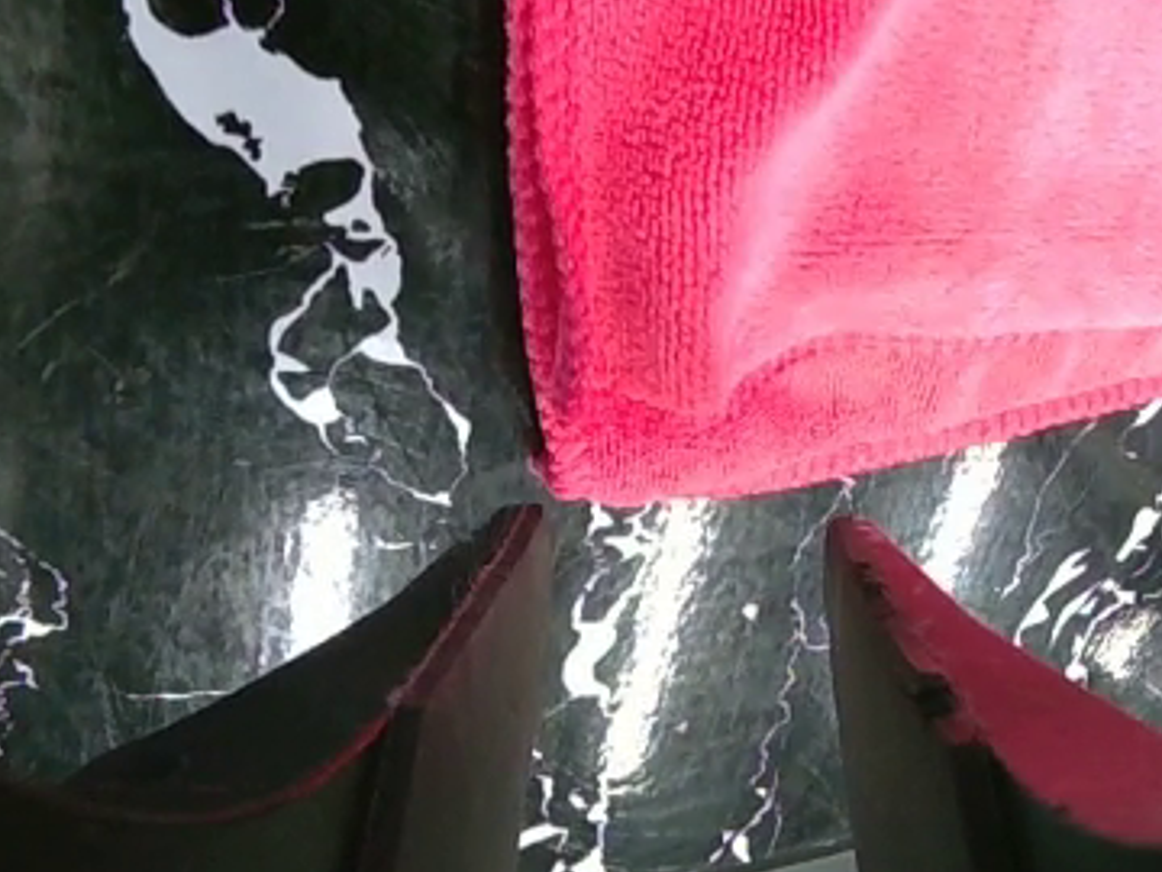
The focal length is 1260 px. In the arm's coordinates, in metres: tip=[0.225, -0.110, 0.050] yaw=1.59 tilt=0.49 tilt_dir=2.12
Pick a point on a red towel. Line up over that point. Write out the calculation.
Red towel: pixel (1066, 1)
Going straight down, the gripper lands at: (602, 402)
Error right in the picture ≈ 0.070 m
Error up in the picture ≈ 0.044 m
Picture right, in the arm's axes = (cos(yaw), sin(yaw)) = (cos(1.59), sin(1.59)) = (-0.019, 1.000)
Picture up, in the arm's axes = (-sin(yaw), cos(yaw)) = (-1.000, -0.019)
Move = error right × picture right + error up × picture up = 0.070 × (-0.019, 1.000) + 0.044 × (-1.000, -0.019) = (-0.045, 0.069) m
Target = tip + move = (0.225, -0.110) + (-0.045, 0.069) = (0.180, -0.041) m
Distance to move = √((-0.045)² + 0.069²) = 0.082 m
Lined up already (within 0.02 m)? 0.082 ≥ 0.02, so no
